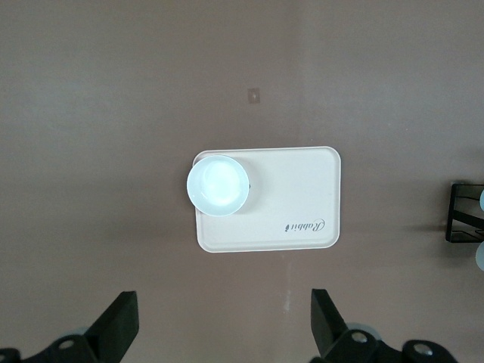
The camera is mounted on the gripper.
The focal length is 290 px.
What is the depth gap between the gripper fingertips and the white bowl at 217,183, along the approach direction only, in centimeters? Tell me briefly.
Approximately 43.7 centimetres.

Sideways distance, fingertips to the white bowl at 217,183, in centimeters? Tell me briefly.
Something like 4.5 centimetres to the left.

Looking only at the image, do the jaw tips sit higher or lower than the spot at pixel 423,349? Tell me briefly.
The jaw tips are higher in the image.

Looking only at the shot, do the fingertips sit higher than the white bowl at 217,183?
No.

